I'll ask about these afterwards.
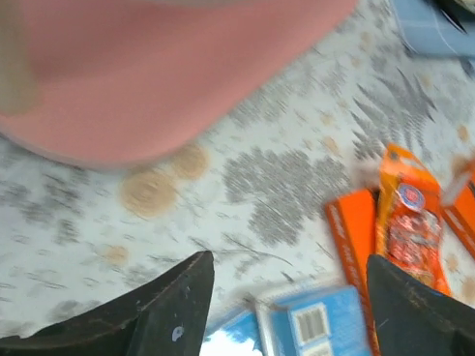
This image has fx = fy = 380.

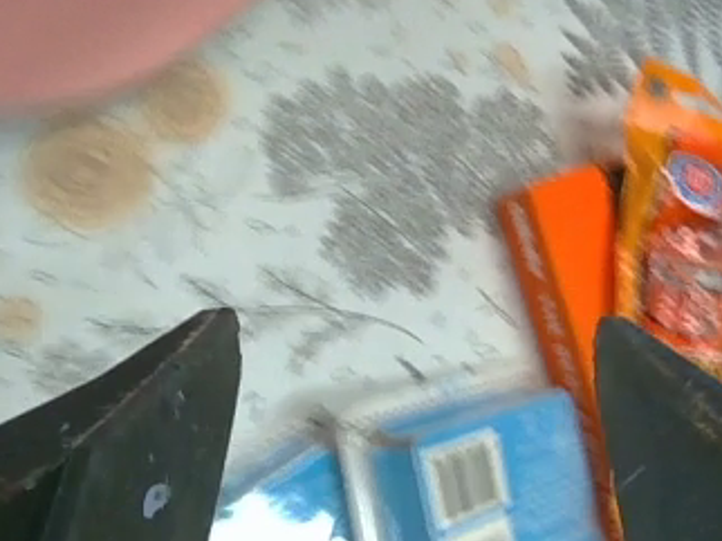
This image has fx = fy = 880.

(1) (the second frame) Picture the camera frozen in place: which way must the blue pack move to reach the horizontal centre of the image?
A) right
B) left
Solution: B
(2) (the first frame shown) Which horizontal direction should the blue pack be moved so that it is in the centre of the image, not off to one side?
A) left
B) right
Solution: A
